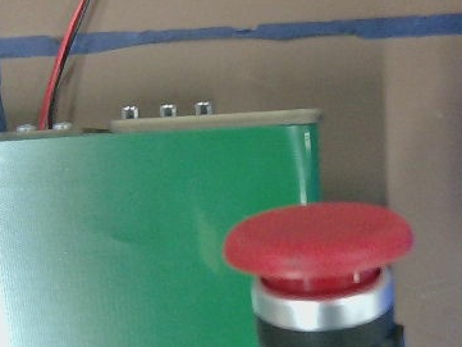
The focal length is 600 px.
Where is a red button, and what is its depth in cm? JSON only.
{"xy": [324, 247], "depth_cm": 12.5}
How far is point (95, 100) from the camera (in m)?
0.306
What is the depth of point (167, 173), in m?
0.242
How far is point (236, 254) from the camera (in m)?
0.131
